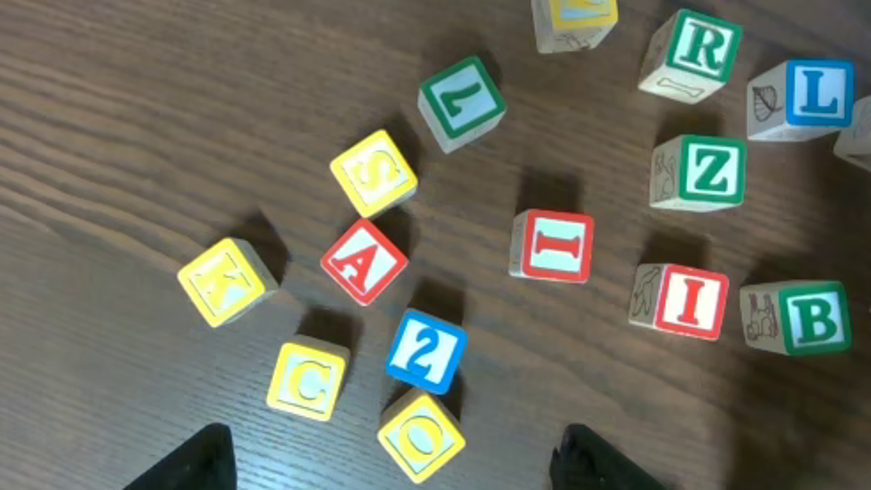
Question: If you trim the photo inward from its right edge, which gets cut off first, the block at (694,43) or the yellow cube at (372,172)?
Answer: The block

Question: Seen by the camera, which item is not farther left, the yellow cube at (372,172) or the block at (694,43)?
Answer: The block

